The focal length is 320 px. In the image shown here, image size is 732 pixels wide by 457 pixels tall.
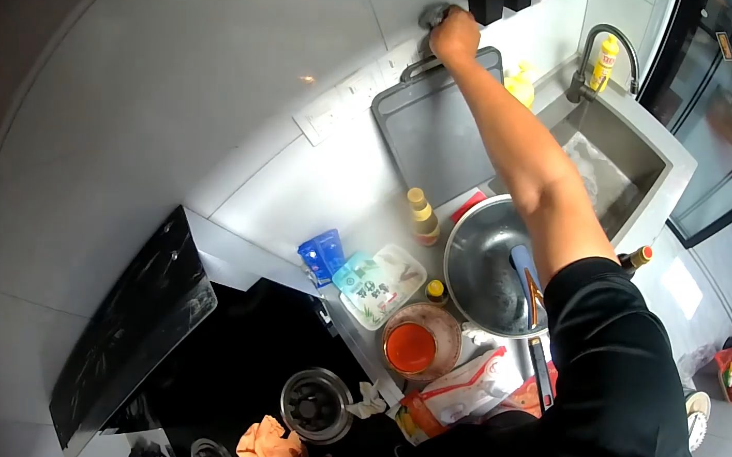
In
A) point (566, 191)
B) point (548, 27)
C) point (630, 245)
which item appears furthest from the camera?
point (630, 245)

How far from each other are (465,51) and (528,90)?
36.8cm

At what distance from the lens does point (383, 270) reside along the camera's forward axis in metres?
0.806

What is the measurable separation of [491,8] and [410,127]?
0.300m

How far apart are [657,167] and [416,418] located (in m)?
1.069

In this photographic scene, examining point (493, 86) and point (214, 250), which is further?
point (214, 250)

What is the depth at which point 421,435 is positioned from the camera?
2.042ft

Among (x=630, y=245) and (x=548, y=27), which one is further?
(x=630, y=245)

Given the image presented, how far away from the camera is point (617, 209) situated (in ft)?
2.798

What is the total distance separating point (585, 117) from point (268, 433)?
146.5 centimetres

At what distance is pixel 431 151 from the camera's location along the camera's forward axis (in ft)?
2.184

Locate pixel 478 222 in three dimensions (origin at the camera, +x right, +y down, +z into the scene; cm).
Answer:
(28.5, -1.7, 76.9)

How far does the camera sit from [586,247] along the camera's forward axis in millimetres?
232

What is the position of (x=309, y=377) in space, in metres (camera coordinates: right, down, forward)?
(-0.157, 0.400, 0.783)

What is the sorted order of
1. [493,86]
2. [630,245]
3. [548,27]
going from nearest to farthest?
[493,86] → [548,27] → [630,245]

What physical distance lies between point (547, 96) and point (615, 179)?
1.278 feet

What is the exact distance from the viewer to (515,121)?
0.333 m

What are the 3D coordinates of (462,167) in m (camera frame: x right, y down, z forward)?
(0.245, -0.157, 0.774)

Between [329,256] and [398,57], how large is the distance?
19.80 inches

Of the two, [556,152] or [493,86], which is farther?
[493,86]

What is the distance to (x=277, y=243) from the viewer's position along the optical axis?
0.738 meters

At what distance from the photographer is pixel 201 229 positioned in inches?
19.68

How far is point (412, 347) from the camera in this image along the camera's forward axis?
637mm
